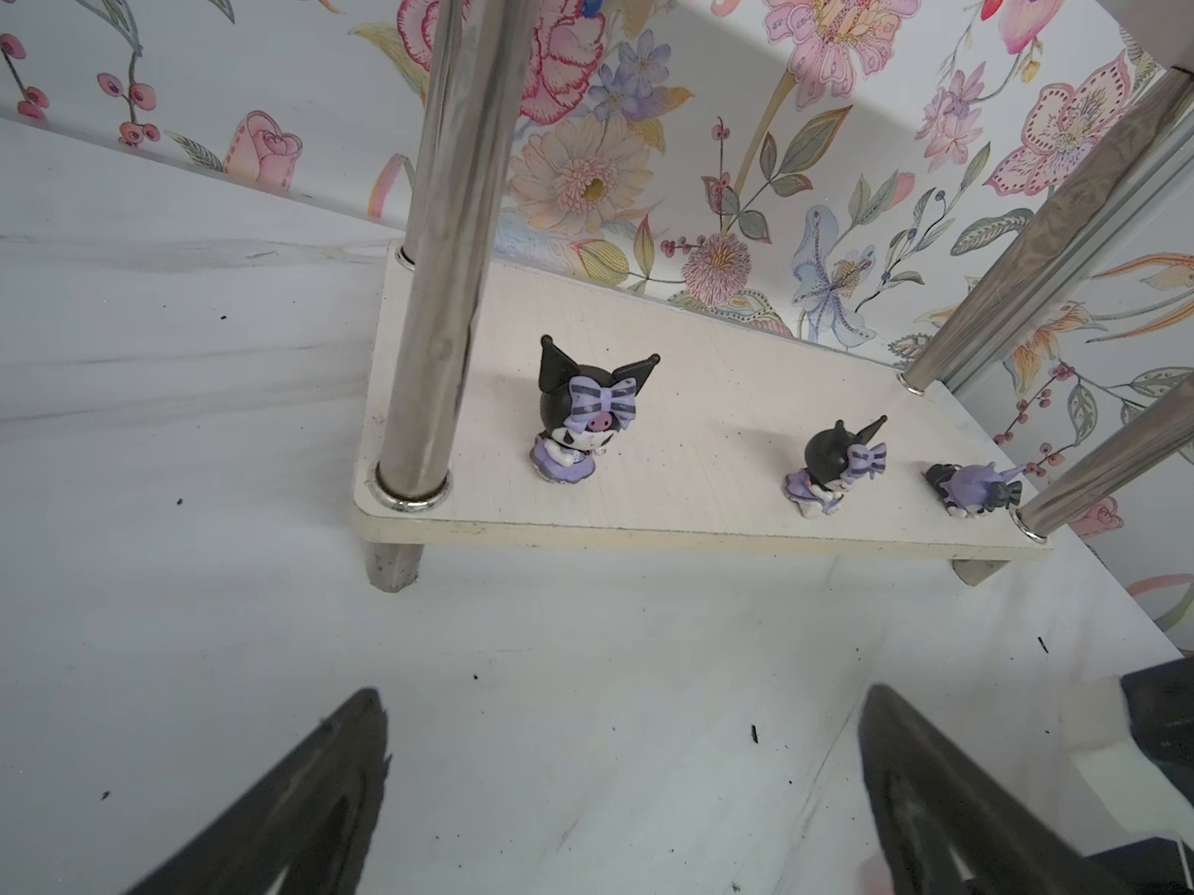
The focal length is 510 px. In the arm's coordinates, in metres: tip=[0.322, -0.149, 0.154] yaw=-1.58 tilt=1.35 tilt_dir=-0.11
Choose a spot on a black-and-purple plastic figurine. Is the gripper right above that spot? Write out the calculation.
Black-and-purple plastic figurine: at (842, 456)
Spot straight below the gripper: (455, 888)
Error right in the image ≈ 0.144 m
Error up in the image ≈ 0.157 m
Image right, in the arm's axes = (cos(yaw), sin(yaw)) = (cos(-1.58), sin(-1.58)) = (-0.009, -1.000)
Image up, in the arm's axes = (-sin(yaw), cos(yaw)) = (1.000, -0.009)
Move = error right × image right + error up × image up = 0.144 × (-0.009, -1.000) + 0.157 × (1.000, -0.009) = (0.156, -0.145) m
Goal = tip + move = (0.322, -0.149) + (0.156, -0.145) = (0.478, -0.294) m
Length of the move = √(0.156² + (-0.145)²) = 0.213 m
Lined up (within 0.02 m)? 0.213 ≥ 0.02, so no
